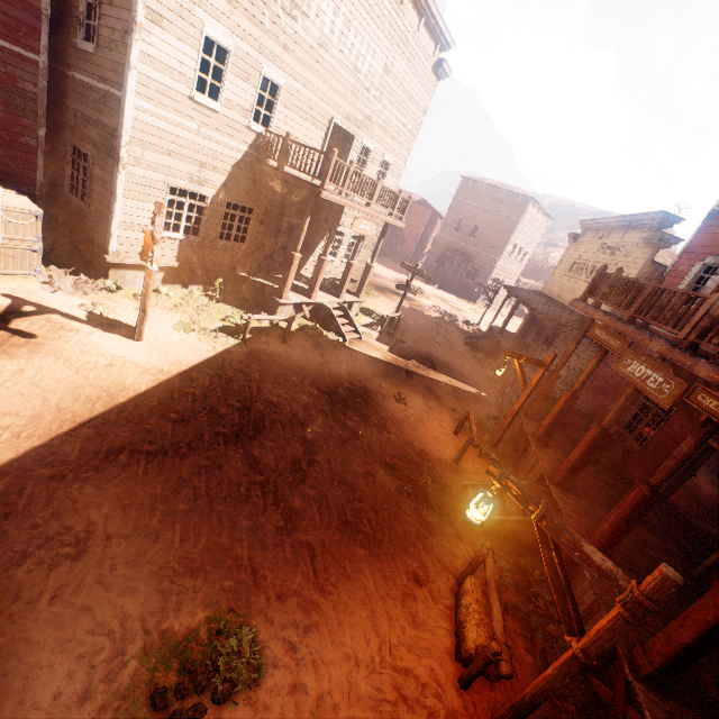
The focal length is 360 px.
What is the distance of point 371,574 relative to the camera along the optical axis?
5.72 m

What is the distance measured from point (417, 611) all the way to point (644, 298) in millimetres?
7744

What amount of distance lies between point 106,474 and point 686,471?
13083mm

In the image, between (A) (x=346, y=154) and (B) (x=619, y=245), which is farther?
(B) (x=619, y=245)

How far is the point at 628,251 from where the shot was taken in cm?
1558

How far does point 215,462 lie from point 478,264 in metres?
37.0

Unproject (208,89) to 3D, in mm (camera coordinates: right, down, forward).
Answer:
(-4197, -7504, 9984)

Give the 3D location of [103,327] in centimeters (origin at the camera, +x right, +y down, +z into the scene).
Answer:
(-629, -79, 885)

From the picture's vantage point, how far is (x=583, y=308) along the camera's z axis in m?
9.96

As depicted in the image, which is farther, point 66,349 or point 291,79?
point 291,79

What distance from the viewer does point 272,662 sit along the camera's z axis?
4.23 m

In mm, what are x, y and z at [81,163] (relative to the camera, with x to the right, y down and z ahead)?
(-7765, -5474, 10039)

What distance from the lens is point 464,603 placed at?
548cm

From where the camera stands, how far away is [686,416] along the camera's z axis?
9258 mm

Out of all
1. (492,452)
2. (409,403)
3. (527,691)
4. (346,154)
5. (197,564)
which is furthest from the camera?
(346,154)

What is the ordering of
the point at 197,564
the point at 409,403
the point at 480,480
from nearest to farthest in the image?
1. the point at 197,564
2. the point at 480,480
3. the point at 409,403

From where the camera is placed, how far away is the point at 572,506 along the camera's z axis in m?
7.90

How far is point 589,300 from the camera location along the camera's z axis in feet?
55.8

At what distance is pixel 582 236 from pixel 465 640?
23222mm

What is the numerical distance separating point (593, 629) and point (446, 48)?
21902 millimetres

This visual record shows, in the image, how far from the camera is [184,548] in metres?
4.96

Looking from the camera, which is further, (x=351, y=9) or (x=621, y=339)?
(x=351, y=9)

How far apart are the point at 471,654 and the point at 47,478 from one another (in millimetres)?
6411
